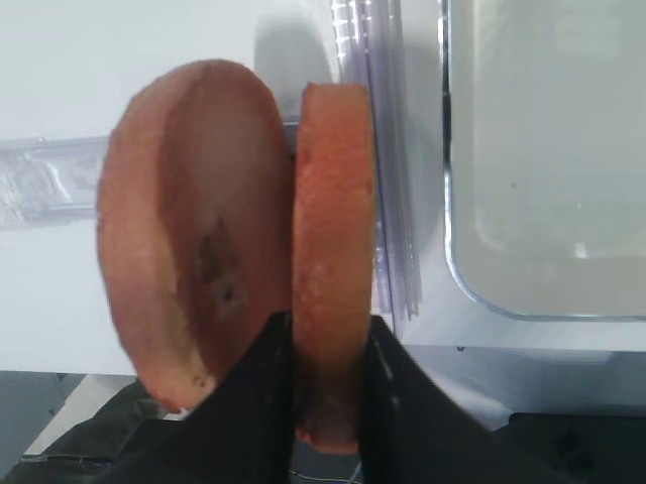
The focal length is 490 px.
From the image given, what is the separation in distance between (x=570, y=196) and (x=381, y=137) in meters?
0.07

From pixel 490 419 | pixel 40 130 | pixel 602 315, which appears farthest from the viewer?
pixel 490 419

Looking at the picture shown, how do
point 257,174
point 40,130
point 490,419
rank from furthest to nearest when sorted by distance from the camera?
point 490,419
point 40,130
point 257,174

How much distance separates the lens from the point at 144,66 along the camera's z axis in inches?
7.23

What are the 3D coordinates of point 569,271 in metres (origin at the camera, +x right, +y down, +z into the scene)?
(0.090, 0.019, 0.182)

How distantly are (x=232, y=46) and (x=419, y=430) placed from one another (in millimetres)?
145

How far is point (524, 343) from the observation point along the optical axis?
0.21 meters

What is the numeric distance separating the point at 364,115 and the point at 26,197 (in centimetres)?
18.5

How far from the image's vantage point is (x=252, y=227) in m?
0.14

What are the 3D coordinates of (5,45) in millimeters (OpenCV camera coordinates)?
(-122, -67, 191)

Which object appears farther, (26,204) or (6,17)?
(26,204)

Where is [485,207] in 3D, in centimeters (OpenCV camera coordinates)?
(5.9, -0.4, 18.2)

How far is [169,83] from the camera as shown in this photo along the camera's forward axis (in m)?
0.11

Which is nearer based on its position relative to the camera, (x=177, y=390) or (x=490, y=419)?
(x=177, y=390)

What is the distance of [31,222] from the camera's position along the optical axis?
0.750ft

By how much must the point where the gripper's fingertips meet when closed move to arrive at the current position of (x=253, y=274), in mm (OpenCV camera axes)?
(-20, -13, 12)

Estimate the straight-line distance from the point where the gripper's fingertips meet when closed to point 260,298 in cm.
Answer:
2.5

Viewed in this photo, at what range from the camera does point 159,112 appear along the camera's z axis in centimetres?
10.5

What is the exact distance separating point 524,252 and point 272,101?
0.358 feet

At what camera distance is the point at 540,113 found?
164 mm

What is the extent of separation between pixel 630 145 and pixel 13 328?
29.5 centimetres

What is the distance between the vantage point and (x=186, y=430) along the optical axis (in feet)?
0.23

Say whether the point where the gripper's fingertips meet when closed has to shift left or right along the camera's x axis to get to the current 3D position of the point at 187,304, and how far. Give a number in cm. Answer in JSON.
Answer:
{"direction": "left", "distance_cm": 3.0}

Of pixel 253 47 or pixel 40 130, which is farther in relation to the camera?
pixel 40 130

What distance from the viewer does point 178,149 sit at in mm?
105

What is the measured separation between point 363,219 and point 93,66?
0.479ft

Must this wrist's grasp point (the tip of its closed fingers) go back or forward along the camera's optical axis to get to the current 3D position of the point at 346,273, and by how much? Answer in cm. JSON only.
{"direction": "back", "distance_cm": 2.9}
